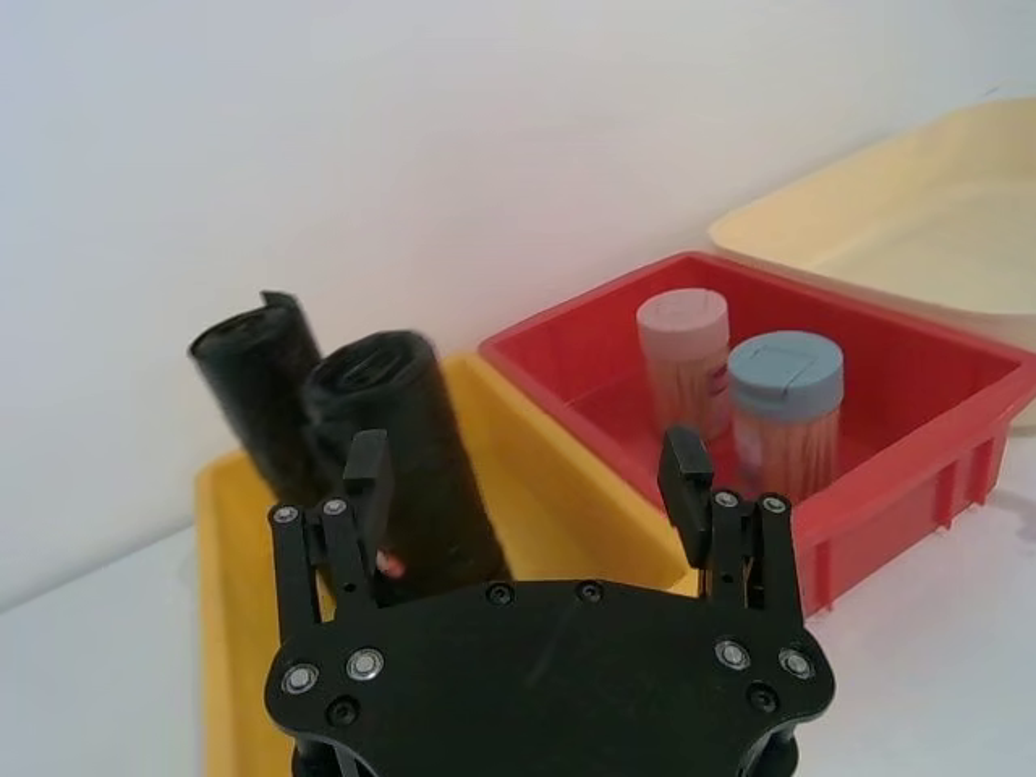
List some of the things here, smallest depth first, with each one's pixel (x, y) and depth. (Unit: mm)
1. black plastic bag roll: [439, 528]; 222 mm
2. black plastic bag roll: [256, 365]; 253 mm
3. toothpick container: [787, 387]; 276 mm
4. red plastic bin: [928, 408]; 320 mm
5. toothpick container: [683, 334]; 344 mm
6. yellow plastic bin: [557, 512]; 350 mm
7. beige plastic tray: [936, 220]; 556 mm

